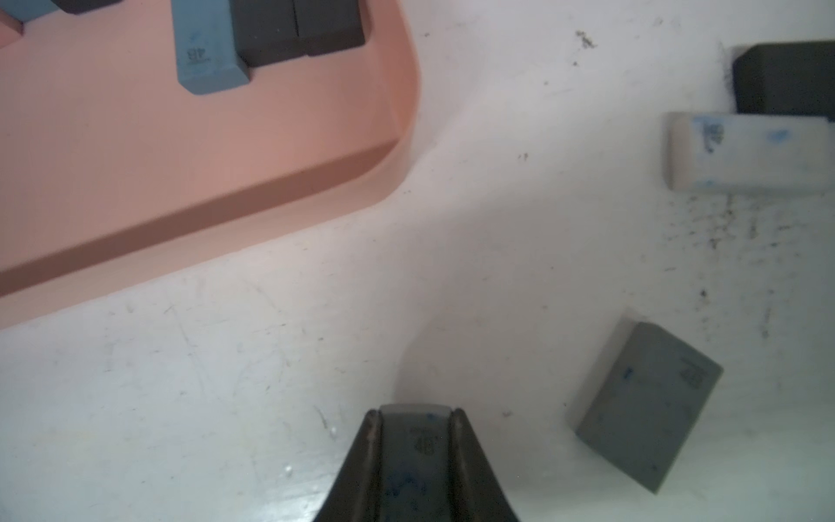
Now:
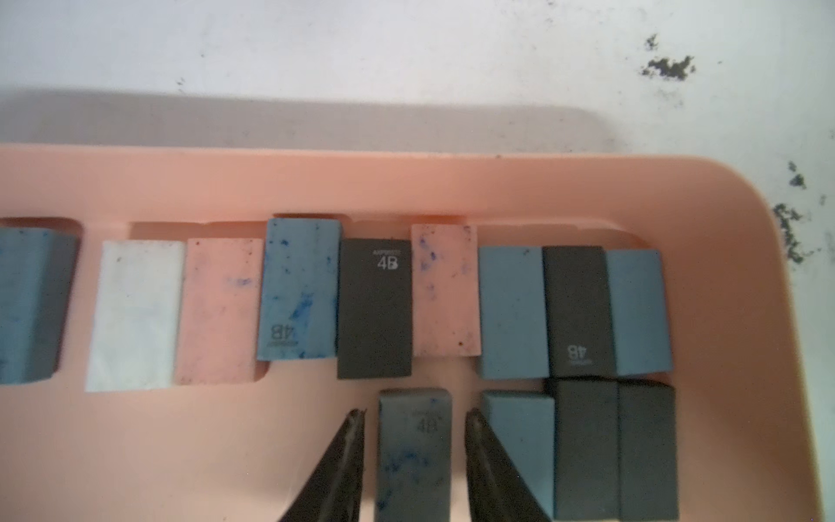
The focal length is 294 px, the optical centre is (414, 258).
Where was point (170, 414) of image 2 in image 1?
out of view
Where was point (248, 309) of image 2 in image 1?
out of view
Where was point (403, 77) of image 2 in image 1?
out of view
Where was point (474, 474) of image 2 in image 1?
on the gripper
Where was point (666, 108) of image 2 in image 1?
out of view
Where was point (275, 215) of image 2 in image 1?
out of view
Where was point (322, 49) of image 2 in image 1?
out of view
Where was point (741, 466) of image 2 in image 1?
out of view
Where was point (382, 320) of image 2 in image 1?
out of view
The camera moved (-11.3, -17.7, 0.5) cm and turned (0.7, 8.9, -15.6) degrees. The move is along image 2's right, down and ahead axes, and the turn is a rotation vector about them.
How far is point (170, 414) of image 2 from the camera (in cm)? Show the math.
Match in image 1: out of view, so can't triangulate
Depth by eye ≈ 9.8 cm
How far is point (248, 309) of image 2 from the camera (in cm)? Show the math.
Match in image 1: out of view, so can't triangulate
Depth by eye ≈ 9.6 cm
